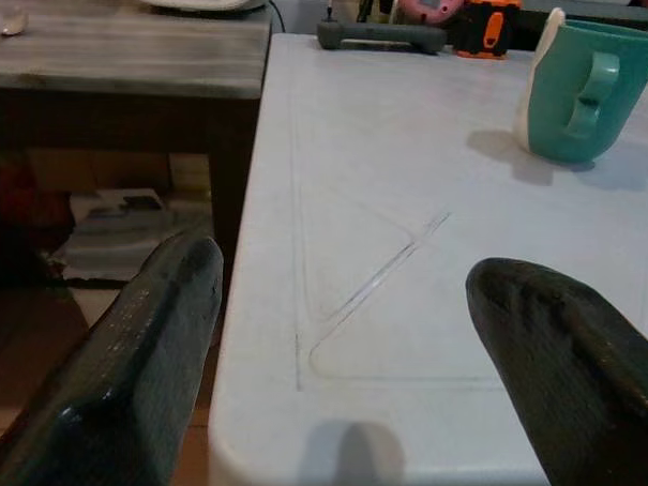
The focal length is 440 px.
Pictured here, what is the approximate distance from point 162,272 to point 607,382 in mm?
73

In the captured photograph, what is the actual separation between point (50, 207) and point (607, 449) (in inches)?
49.27

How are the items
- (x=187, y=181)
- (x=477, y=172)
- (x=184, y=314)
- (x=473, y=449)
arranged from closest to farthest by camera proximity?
(x=184, y=314)
(x=473, y=449)
(x=477, y=172)
(x=187, y=181)

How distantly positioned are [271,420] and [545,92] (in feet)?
1.010

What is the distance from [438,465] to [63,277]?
3.173 ft

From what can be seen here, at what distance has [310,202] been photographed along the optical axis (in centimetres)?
26.6

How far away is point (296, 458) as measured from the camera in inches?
5.27

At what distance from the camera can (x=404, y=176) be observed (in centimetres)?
30.7

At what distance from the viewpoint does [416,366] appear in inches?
6.64

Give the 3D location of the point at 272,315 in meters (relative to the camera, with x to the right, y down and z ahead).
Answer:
(-0.022, 0.031, 0.184)

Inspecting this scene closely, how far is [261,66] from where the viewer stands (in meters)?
0.525

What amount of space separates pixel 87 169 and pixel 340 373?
3.389ft

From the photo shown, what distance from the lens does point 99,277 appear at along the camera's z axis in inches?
36.28

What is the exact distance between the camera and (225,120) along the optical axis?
0.483m

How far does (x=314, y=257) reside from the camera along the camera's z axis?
22.0cm

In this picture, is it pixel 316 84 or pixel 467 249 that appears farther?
pixel 316 84

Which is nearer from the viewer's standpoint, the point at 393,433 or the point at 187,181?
the point at 393,433

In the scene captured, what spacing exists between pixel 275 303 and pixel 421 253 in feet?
0.282

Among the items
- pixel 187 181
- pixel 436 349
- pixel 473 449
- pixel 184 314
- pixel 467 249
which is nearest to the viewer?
pixel 184 314

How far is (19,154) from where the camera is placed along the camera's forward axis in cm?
100.4

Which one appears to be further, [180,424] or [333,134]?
[333,134]

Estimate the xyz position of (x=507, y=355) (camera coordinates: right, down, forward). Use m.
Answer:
(0.037, 0.023, 0.087)

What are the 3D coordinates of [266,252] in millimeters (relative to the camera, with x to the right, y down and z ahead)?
(-29, 5, 221)
